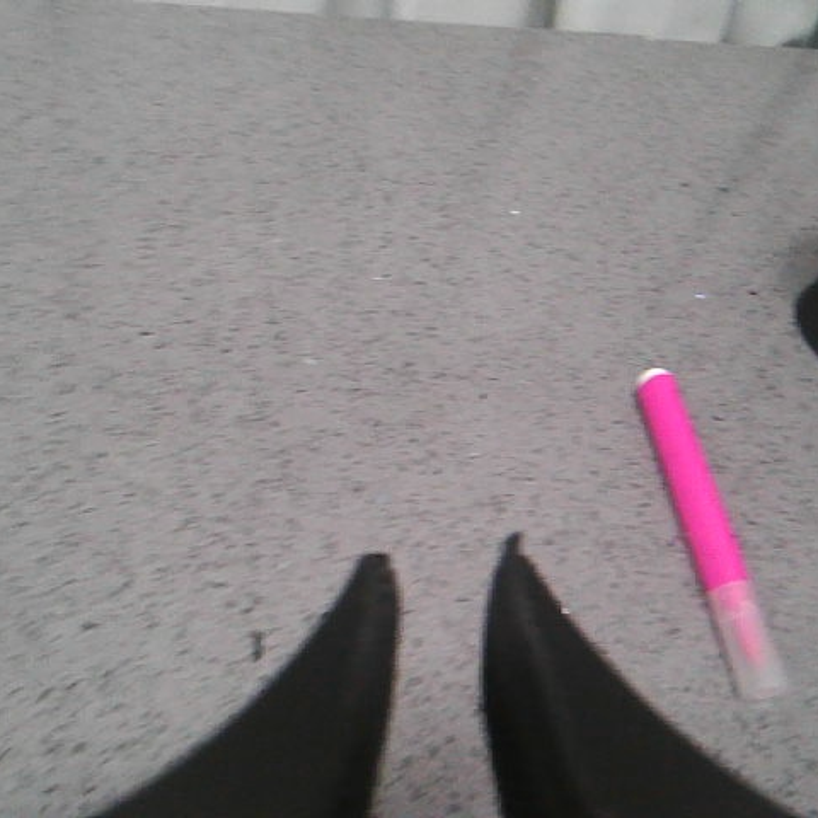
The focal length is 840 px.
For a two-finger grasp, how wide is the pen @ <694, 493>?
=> about 1.5 centimeters
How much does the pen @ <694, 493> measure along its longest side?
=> about 12.9 centimeters
